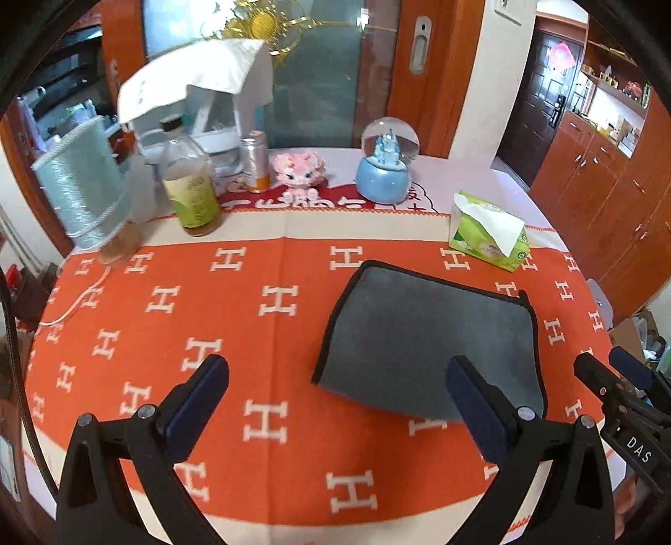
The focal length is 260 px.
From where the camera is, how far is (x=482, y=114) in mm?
486

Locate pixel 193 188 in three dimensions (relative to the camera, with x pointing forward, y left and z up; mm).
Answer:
(309, 198, 134)

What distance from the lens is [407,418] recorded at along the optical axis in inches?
9.51

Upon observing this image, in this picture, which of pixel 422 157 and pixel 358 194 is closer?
pixel 358 194

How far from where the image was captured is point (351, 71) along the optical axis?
18.10 inches

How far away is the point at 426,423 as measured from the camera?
0.779 ft

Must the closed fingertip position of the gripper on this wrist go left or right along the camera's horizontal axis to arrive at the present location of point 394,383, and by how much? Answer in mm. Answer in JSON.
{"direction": "right", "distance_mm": 63}

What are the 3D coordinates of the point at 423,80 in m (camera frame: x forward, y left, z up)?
(0.445, -0.213, 0.484)

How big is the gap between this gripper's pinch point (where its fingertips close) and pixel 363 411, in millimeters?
155

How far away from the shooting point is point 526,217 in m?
0.477

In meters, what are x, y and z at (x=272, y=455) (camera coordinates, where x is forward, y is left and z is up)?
(0.213, 0.061, -0.173)

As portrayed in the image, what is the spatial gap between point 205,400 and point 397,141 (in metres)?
0.431

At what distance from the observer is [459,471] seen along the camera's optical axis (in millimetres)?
202

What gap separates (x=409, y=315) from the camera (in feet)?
1.006

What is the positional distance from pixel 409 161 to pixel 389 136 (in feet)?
0.196

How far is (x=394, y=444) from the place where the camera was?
22.5 cm

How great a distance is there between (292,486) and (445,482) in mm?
161

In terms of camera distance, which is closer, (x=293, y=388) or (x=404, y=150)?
(x=293, y=388)

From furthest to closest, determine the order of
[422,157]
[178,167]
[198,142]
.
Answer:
1. [422,157]
2. [198,142]
3. [178,167]

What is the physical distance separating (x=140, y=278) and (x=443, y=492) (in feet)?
1.645

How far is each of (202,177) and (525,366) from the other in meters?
0.515

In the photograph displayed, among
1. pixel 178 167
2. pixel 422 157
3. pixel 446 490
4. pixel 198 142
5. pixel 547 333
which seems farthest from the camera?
pixel 422 157

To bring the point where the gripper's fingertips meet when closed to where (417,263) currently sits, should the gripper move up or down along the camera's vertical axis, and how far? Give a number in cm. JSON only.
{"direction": "up", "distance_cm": 6.5}

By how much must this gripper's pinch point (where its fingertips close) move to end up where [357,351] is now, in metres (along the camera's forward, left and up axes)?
(0.138, -0.026, -0.038)

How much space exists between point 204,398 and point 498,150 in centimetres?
366.0

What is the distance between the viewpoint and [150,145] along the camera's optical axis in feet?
1.162

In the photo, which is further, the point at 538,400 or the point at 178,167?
the point at 178,167
